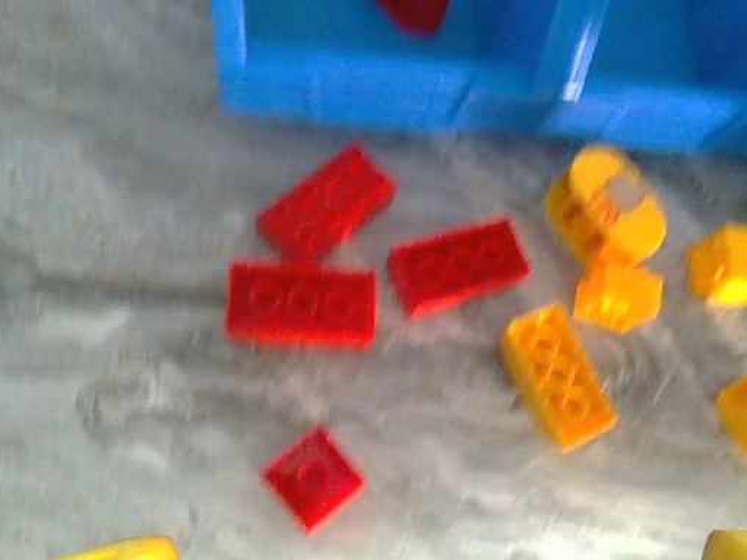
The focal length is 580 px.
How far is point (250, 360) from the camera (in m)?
0.26
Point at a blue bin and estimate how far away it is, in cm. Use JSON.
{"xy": [393, 88], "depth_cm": 25.8}
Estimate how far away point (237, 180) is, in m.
0.28
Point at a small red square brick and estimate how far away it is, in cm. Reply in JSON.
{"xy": [313, 477], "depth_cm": 23.6}
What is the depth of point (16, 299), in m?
0.24
